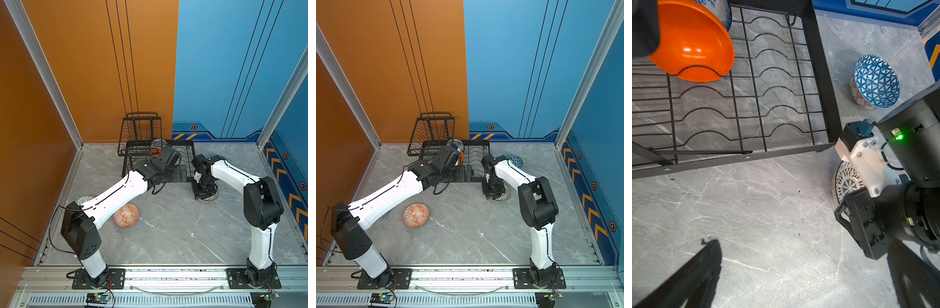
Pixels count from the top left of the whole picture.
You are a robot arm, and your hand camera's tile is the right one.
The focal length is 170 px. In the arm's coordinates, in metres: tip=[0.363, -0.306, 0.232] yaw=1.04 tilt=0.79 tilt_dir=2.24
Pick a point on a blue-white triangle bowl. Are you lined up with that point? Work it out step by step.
Blue-white triangle bowl: at (876, 81)
Where the gripper would land if it went straight down: (760, 216)
Gap right in the picture ≈ 0.249 m
Gap up in the picture ≈ 0.279 m
Picture right, in the arm's axes = (cos(yaw), sin(yaw)) = (cos(1.04), sin(1.04)) = (0.506, 0.862)
Picture up, in the arm's axes = (-sin(yaw), cos(yaw)) = (-0.862, 0.506)
Move = gap right * picture right + gap up * picture up = 0.249 * (0.506, 0.862) + 0.279 * (-0.862, 0.506) = (-0.115, 0.356) m
New position = tip + move = (0.363, -0.306) + (-0.115, 0.356) = (0.248, 0.050) m
Length of the move = sqrt((-0.115)^2 + 0.356^2) = 0.374 m
Lined up (within 0.02 m)? 0.374 >= 0.02, so no
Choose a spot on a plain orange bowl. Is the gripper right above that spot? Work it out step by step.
Plain orange bowl: at (693, 45)
Where the gripper would land if it went straight down: (760, 216)
Gap right in the picture ≈ -0.118 m
Gap up in the picture ≈ 0.238 m
Picture right, in the arm's axes = (cos(yaw), sin(yaw)) = (cos(1.04), sin(1.04)) = (0.506, 0.862)
Picture up, in the arm's axes = (-sin(yaw), cos(yaw)) = (-0.862, 0.506)
Move = gap right * picture right + gap up * picture up = -0.118 * (0.506, 0.862) + 0.238 * (-0.862, 0.506) = (-0.265, 0.019) m
New position = tip + move = (0.363, -0.306) + (-0.265, 0.019) = (0.098, -0.287) m
Length of the move = sqrt((-0.265)^2 + 0.019^2) = 0.266 m
Lined up (within 0.02 m)? 0.266 >= 0.02, so no
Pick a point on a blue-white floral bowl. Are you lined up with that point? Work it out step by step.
Blue-white floral bowl: at (722, 10)
Where the gripper would land if it went straight down: (760, 216)
Gap right in the picture ≈ -0.085 m
Gap up in the picture ≈ 0.299 m
Picture right, in the arm's axes = (cos(yaw), sin(yaw)) = (cos(1.04), sin(1.04)) = (0.506, 0.862)
Picture up, in the arm's axes = (-sin(yaw), cos(yaw)) = (-0.862, 0.506)
Move = gap right * picture right + gap up * picture up = -0.085 * (0.506, 0.862) + 0.299 * (-0.862, 0.506) = (-0.301, 0.078) m
New position = tip + move = (0.363, -0.306) + (-0.301, 0.078) = (0.062, -0.228) m
Length of the move = sqrt((-0.301)^2 + 0.078^2) = 0.311 m
Lined up (within 0.02 m)? 0.311 >= 0.02, so no
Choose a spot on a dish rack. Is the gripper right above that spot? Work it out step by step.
Dish rack: at (823, 79)
Where the gripper would land if it went straight down: (760, 216)
Gap right in the picture ≈ 0.096 m
Gap up in the picture ≈ 0.231 m
Picture right, in the arm's axes = (cos(yaw), sin(yaw)) = (cos(1.04), sin(1.04)) = (0.506, 0.862)
Picture up, in the arm's axes = (-sin(yaw), cos(yaw)) = (-0.862, 0.506)
Move = gap right * picture right + gap up * picture up = 0.096 * (0.506, 0.862) + 0.231 * (-0.862, 0.506) = (-0.151, 0.200) m
New position = tip + move = (0.363, -0.306) + (-0.151, 0.200) = (0.212, -0.106) m
Length of the move = sqrt((-0.151)^2 + 0.200^2) = 0.251 m
Lined up (within 0.02 m)? 0.251 >= 0.02, so no
